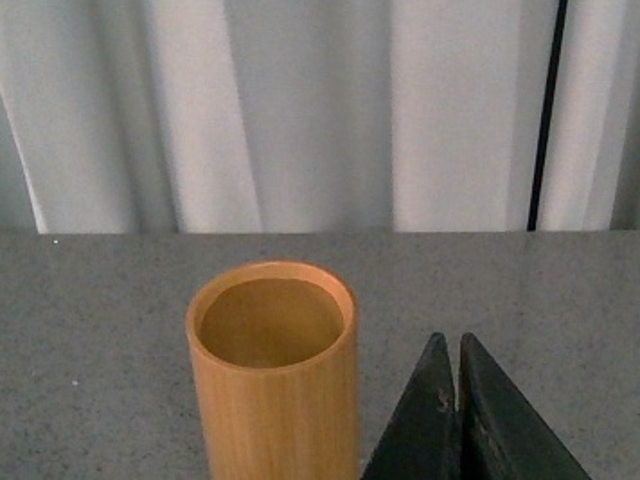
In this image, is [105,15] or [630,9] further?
[105,15]

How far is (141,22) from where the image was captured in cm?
57.6

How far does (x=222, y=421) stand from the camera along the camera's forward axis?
344mm

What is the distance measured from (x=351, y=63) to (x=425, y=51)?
0.234 ft

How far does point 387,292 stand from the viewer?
0.572m

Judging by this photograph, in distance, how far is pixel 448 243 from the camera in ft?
2.043

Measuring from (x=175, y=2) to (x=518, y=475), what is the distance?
1.692 feet

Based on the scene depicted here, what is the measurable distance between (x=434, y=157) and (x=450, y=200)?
47 millimetres

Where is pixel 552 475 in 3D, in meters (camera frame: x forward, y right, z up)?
(0.072, 0.024, -0.024)

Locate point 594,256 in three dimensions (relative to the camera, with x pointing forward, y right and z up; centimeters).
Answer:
(59.8, 23.4, -1.4)

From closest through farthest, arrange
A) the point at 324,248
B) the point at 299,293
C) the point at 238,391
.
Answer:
the point at 238,391 → the point at 299,293 → the point at 324,248

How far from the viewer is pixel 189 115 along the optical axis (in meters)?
0.591

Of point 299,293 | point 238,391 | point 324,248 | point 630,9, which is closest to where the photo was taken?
point 238,391

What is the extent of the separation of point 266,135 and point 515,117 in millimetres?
203

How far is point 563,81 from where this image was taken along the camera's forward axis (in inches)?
22.13

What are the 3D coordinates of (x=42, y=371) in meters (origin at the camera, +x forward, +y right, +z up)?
(0.515, -0.191, -0.090)

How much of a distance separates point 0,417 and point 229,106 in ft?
0.893

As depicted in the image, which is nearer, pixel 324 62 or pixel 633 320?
pixel 633 320

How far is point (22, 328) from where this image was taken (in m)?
0.555

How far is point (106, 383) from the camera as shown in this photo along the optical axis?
501 mm

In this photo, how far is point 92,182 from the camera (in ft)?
2.076

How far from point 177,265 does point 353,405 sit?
0.960 ft

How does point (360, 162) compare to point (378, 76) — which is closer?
point (378, 76)
